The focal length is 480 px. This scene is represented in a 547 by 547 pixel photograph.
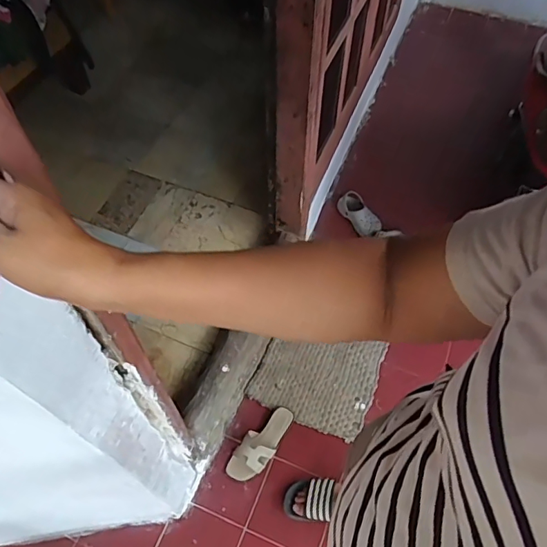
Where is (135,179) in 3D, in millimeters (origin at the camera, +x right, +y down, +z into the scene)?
(-585, -397, 2018)

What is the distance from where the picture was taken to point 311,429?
1.415 m

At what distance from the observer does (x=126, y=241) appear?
1864 millimetres

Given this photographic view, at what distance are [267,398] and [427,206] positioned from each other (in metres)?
1.039

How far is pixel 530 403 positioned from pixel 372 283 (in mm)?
172

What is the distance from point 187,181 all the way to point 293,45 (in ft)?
3.661

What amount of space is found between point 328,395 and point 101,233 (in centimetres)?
106.1

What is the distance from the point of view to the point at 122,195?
6.477 feet

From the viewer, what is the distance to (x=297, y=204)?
5.137 ft

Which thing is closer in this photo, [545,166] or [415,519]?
[415,519]

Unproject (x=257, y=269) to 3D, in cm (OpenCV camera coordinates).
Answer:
(-1.3, -0.3, 37.1)

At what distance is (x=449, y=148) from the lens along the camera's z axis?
1.807 m

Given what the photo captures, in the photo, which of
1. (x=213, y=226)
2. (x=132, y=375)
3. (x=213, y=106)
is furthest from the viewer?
(x=213, y=106)

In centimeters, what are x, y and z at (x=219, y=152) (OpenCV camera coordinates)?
(-24.3, -54.2, 212.6)

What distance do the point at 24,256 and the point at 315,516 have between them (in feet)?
3.983

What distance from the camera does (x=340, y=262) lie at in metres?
0.385

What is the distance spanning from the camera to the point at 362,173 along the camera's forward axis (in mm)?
1960

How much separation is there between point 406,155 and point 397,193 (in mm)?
155

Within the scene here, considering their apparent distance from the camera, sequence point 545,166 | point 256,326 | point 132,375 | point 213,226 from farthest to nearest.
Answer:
point 213,226 > point 545,166 > point 132,375 > point 256,326

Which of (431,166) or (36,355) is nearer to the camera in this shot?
(36,355)

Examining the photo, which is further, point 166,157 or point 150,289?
point 166,157

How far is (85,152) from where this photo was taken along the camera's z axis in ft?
7.480

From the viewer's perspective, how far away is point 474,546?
0.877ft
